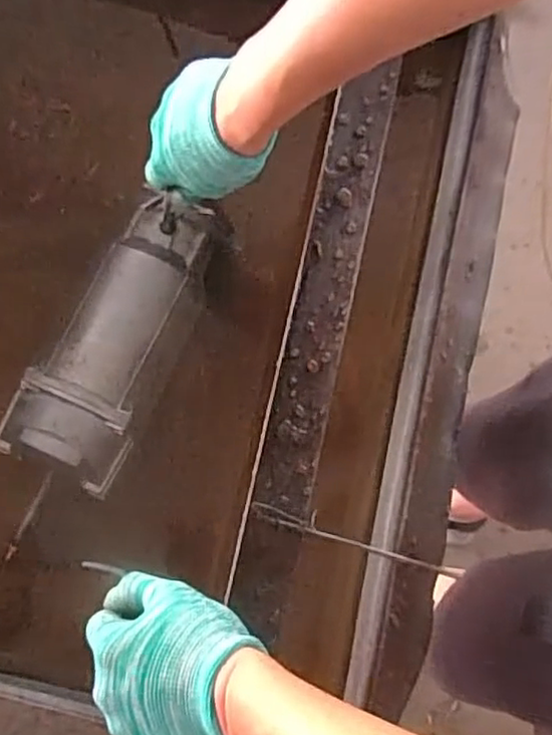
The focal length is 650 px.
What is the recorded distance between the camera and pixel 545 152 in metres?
1.660

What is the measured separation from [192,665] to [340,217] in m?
0.378

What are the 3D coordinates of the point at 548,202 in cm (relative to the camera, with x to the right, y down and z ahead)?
(58.5, -34.1, 163.0)

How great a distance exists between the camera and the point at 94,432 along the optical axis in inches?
22.24

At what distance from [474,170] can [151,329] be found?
1.009 feet

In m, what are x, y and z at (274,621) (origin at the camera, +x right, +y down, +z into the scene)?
(-0.006, 0.272, 0.653)

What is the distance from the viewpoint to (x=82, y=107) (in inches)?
29.51

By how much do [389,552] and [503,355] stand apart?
1.090m

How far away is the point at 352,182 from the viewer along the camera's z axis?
58.6 cm

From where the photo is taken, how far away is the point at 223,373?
0.687 metres

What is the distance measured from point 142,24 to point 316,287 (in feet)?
1.498

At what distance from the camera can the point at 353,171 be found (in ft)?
1.935

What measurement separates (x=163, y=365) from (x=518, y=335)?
41.47 inches

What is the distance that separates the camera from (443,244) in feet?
1.959

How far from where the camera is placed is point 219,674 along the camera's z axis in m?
0.351

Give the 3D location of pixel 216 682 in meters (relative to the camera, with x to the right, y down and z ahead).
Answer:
(-0.036, 0.184, 0.349)

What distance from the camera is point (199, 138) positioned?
19.58 inches
